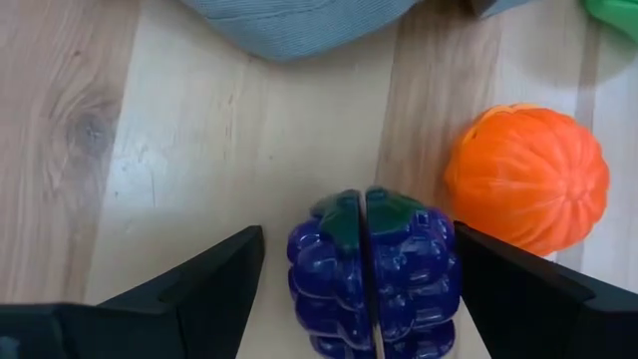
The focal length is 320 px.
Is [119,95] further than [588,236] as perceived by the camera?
No

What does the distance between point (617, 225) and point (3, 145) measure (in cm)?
23.8

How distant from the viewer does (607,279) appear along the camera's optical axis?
147 mm

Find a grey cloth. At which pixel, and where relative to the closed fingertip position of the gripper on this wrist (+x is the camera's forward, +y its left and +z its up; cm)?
(290,21), offset (-1.6, 1.9, 6.6)

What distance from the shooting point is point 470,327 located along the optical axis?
0.130 meters

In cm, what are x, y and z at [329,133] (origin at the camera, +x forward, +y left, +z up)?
(11.5, -0.3, 1.8)

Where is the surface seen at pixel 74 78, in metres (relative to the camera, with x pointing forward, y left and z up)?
(0.097, 0.075, 0.032)

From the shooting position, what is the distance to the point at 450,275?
80mm

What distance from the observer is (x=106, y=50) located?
9.9 cm

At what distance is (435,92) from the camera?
12.5 centimetres

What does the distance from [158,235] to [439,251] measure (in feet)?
0.276

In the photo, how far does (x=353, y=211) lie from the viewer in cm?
8.5

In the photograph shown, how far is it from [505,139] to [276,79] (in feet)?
0.252

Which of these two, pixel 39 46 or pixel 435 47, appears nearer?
pixel 39 46

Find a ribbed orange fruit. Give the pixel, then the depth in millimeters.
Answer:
[527,179], 96 millimeters

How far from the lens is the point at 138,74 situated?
3.96 inches

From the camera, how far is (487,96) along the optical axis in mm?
131

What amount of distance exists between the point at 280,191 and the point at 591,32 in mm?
156
